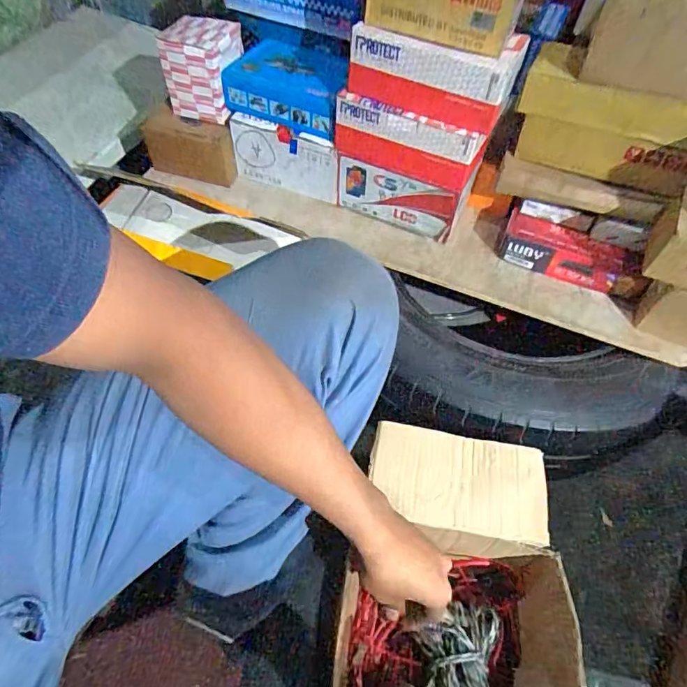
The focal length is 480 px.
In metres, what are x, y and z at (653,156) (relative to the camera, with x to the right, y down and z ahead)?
(0.356, -0.214, 0.555)

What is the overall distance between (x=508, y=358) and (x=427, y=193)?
0.24 metres

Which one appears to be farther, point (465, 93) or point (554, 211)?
point (554, 211)

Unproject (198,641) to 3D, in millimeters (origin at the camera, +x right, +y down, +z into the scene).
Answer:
(-175, 361, 586)

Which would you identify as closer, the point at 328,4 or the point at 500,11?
the point at 500,11

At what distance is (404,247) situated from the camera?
2.242ft

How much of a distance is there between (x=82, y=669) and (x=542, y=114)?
0.86 m

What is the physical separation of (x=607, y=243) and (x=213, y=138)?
0.58 meters

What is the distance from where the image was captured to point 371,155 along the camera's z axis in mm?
631

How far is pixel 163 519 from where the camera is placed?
43.8 centimetres

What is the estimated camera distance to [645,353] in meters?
0.61

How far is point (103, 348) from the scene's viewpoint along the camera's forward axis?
0.906ft

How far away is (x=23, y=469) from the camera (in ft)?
1.35

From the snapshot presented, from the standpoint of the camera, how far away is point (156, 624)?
1.938 ft

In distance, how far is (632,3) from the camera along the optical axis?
46.5cm

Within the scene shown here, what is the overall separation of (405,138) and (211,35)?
0.29m

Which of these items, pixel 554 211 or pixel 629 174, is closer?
pixel 629 174

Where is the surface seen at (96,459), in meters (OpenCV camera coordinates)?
(-0.217, 0.102, 0.427)

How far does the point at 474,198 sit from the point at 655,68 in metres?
0.28

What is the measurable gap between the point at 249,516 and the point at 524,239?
486 mm

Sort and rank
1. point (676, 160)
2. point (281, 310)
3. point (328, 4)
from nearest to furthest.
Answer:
point (281, 310) → point (676, 160) → point (328, 4)

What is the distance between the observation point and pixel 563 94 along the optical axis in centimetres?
55.0

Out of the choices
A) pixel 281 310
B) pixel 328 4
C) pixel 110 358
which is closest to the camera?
pixel 110 358
